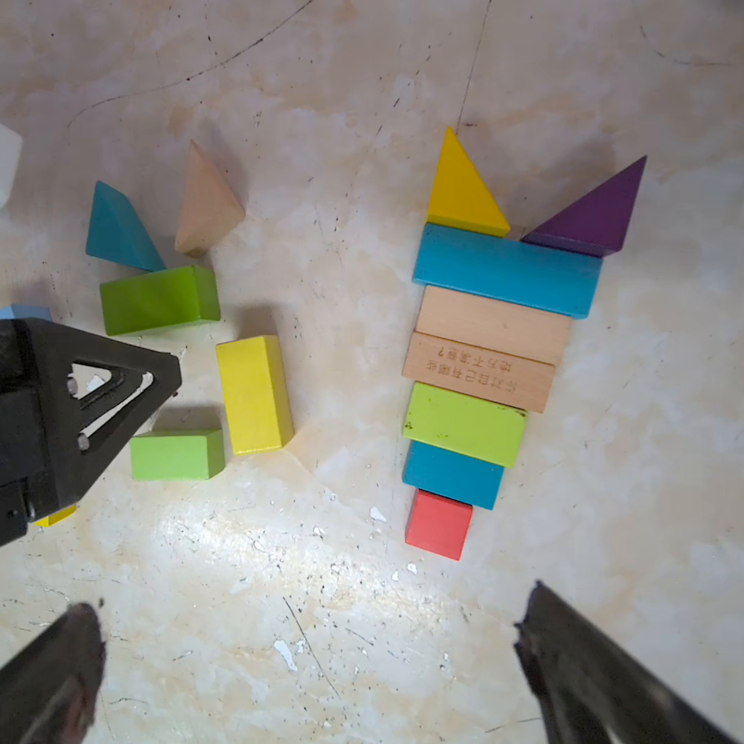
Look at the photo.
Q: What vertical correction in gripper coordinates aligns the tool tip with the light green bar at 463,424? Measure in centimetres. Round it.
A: The up/down move of the end effector in its own frame that lines it up with the light green bar at 463,424 is 4 centimeters down.
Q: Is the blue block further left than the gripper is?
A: no
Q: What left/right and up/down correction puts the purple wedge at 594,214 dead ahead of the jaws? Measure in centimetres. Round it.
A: Shift it 13 centimeters to the right and 6 centimeters up.
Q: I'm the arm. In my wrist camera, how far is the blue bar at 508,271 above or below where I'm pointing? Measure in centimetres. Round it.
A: Move 3 centimeters up.
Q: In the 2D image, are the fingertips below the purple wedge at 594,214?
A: Yes.
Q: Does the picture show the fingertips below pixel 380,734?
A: No.
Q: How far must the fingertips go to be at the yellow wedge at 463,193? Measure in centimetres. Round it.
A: 20 centimeters from the fingertips.
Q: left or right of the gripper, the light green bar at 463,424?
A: The light green bar at 463,424? right.
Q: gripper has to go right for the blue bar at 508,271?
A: yes
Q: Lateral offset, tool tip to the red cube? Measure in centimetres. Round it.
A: Something like 7 centimeters to the right.
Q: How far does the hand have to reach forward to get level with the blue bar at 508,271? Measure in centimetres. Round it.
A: 17 centimeters in the pointing direction.
